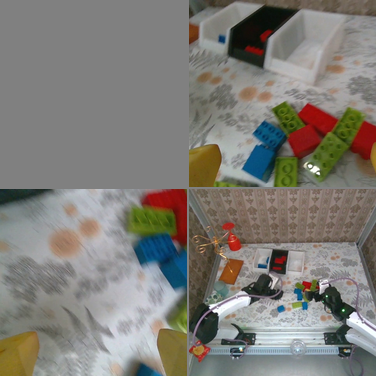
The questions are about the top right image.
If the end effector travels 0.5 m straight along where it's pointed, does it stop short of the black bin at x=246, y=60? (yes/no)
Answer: No.
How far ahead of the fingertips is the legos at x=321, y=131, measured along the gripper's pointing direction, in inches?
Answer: About 4.9 in.
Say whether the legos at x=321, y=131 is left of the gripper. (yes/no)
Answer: No.
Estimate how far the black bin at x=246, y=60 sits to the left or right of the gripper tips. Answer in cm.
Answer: Left 11.1 cm.
